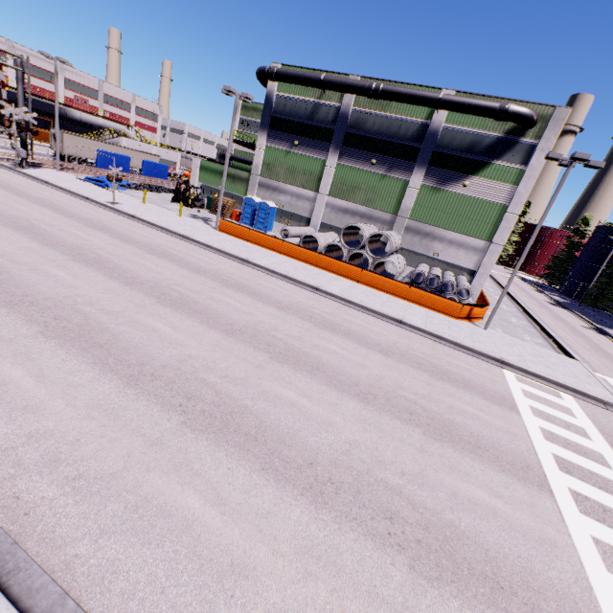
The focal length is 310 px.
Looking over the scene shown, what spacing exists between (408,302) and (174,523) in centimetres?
1808

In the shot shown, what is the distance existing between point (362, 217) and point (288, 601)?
2841 cm

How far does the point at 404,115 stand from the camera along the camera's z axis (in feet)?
84.9

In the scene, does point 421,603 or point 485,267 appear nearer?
point 421,603

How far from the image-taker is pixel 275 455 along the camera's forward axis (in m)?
6.48

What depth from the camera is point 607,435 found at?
1116 cm

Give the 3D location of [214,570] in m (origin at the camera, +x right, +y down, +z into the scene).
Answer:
(-1.32, 3.77, 4.38)

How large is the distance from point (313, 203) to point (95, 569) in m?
30.3

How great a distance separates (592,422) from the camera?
1175cm

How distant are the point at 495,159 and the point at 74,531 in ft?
100

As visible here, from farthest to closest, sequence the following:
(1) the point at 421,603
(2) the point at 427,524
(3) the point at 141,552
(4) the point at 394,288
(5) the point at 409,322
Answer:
(4) the point at 394,288 → (5) the point at 409,322 → (2) the point at 427,524 → (1) the point at 421,603 → (3) the point at 141,552

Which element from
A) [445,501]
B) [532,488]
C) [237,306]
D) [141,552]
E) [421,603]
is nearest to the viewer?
[141,552]

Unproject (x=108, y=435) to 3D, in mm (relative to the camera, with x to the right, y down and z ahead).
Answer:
(-3799, 2474, 5887)

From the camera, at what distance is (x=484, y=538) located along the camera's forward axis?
235 inches

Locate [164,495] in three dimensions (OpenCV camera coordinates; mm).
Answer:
(-2382, 3168, 5133)

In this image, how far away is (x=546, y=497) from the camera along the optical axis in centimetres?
744

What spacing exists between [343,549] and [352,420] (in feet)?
10.7

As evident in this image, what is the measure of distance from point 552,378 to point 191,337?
15798 mm

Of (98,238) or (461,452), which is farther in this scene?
(98,238)

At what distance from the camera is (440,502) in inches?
255

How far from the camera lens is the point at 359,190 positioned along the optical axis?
28688 mm

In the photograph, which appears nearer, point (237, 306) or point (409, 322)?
point (237, 306)

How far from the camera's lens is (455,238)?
26.4m
